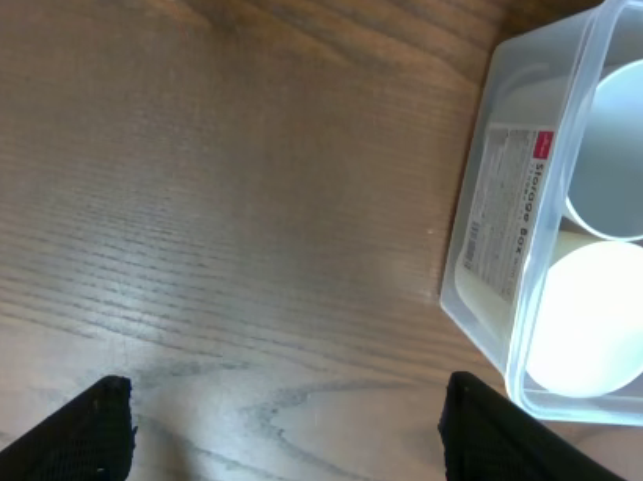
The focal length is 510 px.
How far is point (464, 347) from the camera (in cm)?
32.4
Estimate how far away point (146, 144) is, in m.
0.271
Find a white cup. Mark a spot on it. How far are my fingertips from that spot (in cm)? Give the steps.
Where the fingertips would meet: pixel (272, 400), depth ≈ 9.5 cm
White cup: pixel (606, 312), depth ≈ 22.8 cm
Ahead = object depth − fingertip depth = 22.8 − 9.5 = 13.3 cm
Right of the fingertips ≈ 14.9 cm
Down from the fingertips ≈ 0.8 cm
Straight-line distance = √(ahead² + right² + down²) = √(13.3² + 14.9² + 0.8²) = 20.0 cm
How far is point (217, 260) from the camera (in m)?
0.290
